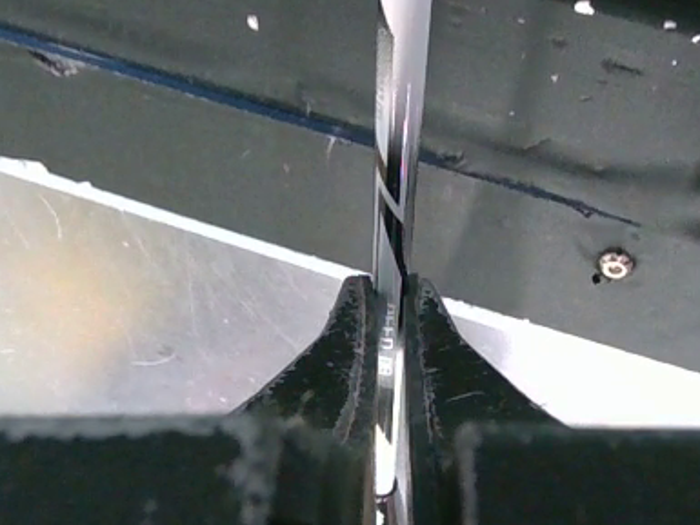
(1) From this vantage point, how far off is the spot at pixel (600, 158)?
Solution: 19.8 cm.
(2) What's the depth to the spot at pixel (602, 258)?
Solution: 22.2 cm.
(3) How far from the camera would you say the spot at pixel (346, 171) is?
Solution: 23.1 cm.
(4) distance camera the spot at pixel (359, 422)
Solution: 8.0 cm.
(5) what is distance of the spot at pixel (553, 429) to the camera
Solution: 3.4 cm.
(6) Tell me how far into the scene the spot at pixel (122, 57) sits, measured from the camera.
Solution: 22.8 cm.
